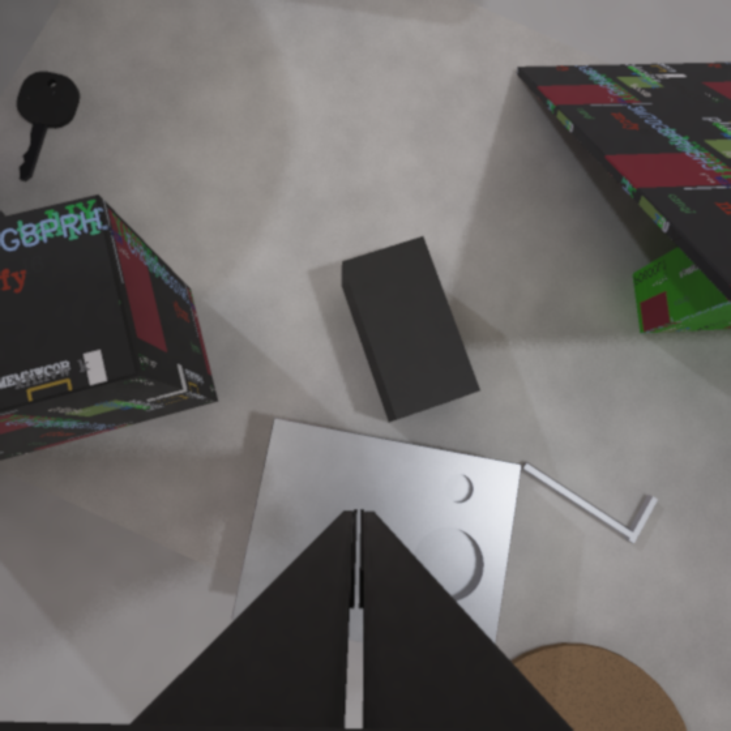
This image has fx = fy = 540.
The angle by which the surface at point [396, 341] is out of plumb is 90°.
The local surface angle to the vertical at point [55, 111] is 90°.
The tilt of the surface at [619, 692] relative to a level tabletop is 0°.
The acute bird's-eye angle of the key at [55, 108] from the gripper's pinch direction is 80°.
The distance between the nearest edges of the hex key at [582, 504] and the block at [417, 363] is 4.1 centimetres.
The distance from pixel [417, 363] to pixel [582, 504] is 10.4 centimetres.
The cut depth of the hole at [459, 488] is 0.3 centimetres.
